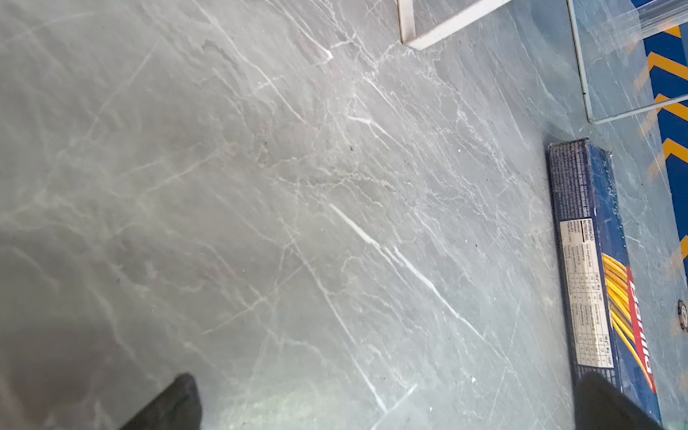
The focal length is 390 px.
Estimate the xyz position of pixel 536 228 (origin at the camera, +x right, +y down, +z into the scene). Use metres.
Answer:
(0.145, 0.009, 0.276)

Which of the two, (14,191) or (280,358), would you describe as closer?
(14,191)

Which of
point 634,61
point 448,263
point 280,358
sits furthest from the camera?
point 634,61

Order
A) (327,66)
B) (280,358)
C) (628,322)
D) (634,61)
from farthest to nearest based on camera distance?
(634,61), (628,322), (327,66), (280,358)

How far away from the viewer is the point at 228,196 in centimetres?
14.4

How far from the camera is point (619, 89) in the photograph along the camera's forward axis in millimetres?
470

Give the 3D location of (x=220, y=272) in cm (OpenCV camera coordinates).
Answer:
(-4.1, 1.8, 14.0)

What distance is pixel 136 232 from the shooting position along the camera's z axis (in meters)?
0.127

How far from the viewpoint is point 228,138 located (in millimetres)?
146

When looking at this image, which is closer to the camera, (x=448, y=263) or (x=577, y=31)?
(x=448, y=263)

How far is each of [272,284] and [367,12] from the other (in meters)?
0.138

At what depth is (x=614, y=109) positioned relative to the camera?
442 mm

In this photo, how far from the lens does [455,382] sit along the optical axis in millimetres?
205

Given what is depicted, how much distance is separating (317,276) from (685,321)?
2.033 ft

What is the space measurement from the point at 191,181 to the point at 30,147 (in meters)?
0.041

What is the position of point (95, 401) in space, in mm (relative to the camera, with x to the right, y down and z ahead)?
(-66, 46, 118)

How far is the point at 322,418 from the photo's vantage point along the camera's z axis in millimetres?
158

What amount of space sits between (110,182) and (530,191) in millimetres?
260

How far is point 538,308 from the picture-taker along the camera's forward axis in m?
0.263

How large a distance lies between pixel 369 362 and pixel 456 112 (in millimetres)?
146

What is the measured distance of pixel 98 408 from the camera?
11.8 centimetres

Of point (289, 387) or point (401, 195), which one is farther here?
point (401, 195)

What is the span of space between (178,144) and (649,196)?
59.1 cm
